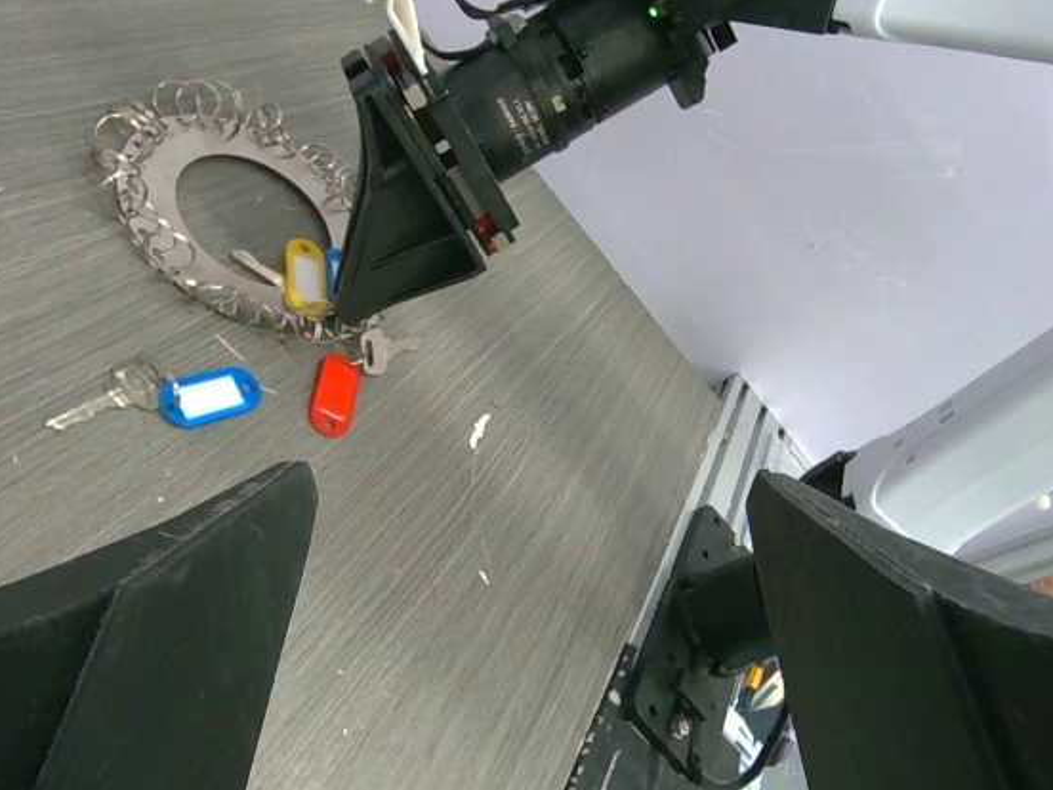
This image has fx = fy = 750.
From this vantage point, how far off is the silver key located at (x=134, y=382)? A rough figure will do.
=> 12 inches
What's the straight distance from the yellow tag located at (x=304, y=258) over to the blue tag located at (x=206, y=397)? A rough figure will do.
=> 4 inches
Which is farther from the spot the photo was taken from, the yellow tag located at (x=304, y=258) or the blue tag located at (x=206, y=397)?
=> the yellow tag
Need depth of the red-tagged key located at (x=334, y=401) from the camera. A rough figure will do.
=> 15 inches
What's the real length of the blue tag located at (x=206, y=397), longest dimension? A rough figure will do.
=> 2 inches
